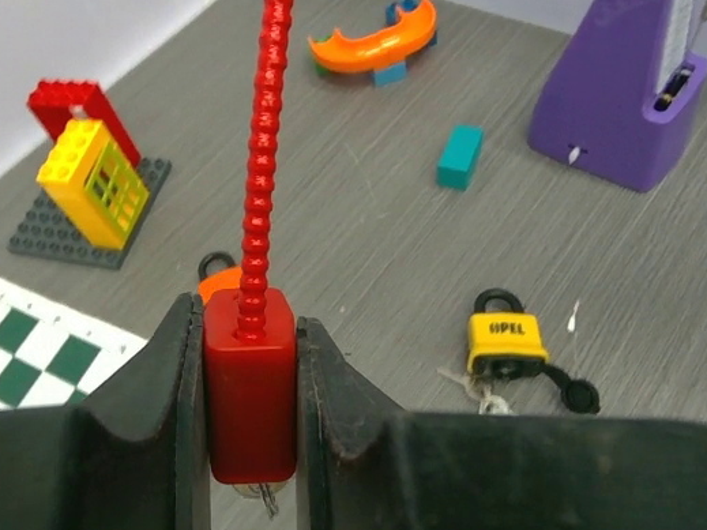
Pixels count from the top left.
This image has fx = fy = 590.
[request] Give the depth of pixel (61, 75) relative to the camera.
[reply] Approximately 0.631 metres.
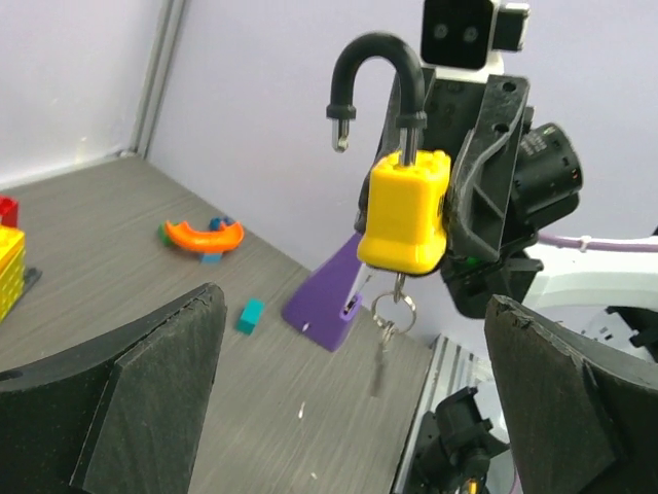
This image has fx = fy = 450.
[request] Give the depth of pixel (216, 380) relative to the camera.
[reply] Approximately 0.595 metres.
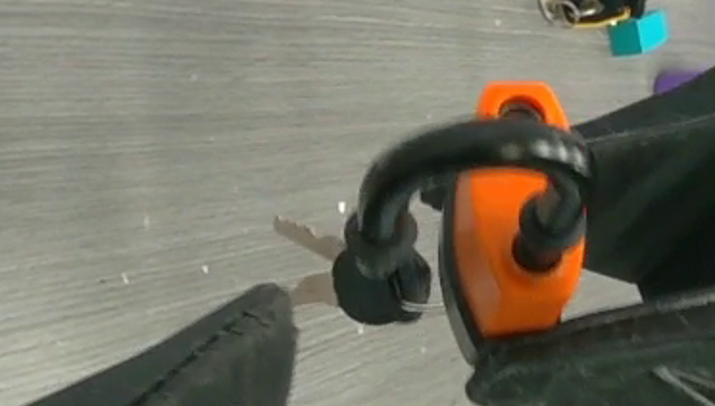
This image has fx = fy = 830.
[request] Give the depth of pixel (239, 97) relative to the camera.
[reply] Approximately 0.376 metres.
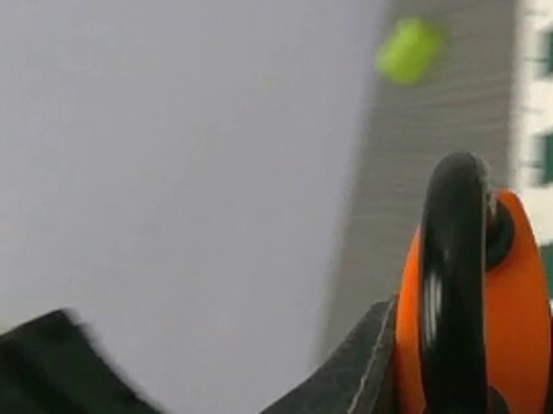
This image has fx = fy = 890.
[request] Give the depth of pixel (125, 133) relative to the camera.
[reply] Approximately 0.829 metres.
